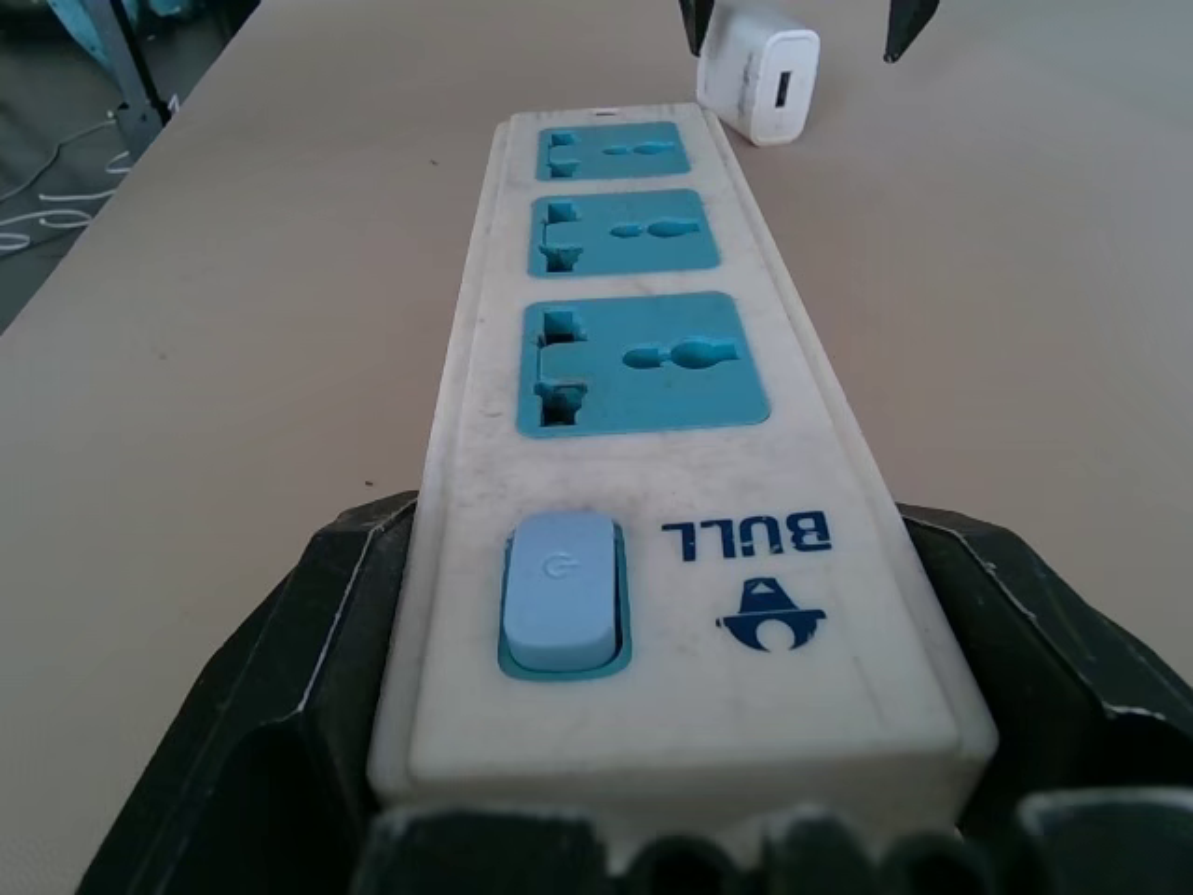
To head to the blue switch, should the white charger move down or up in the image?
down
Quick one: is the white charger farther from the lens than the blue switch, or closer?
farther
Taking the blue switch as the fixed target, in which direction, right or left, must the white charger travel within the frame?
left
